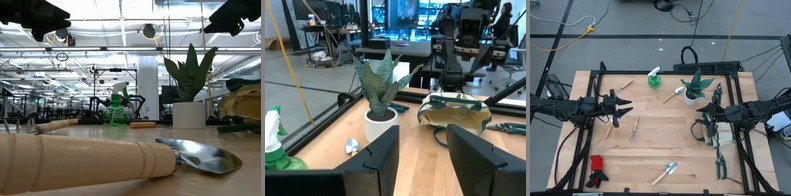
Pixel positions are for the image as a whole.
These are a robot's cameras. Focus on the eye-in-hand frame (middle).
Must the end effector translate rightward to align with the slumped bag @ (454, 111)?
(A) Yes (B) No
(A) Yes
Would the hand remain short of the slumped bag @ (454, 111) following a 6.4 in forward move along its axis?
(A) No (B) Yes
(B) Yes
